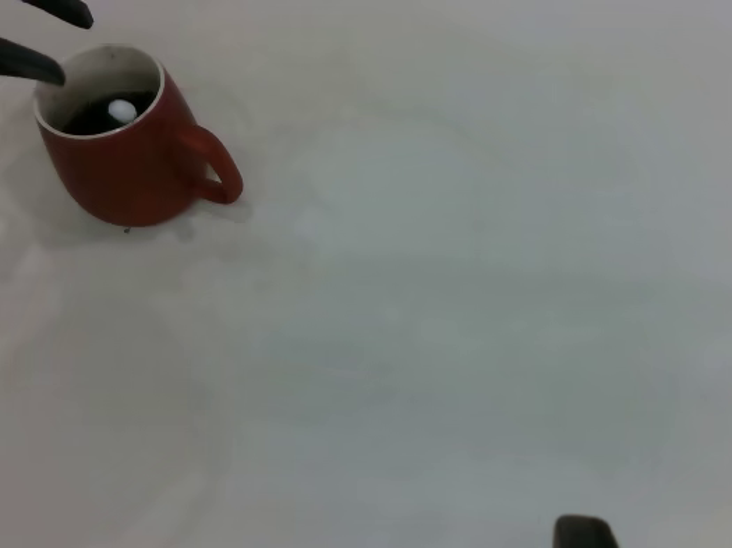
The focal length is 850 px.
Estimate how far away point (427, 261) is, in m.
0.56
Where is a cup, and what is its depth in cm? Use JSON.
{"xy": [126, 168], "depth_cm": 53.0}
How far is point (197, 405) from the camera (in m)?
0.51
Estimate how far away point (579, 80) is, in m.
0.63
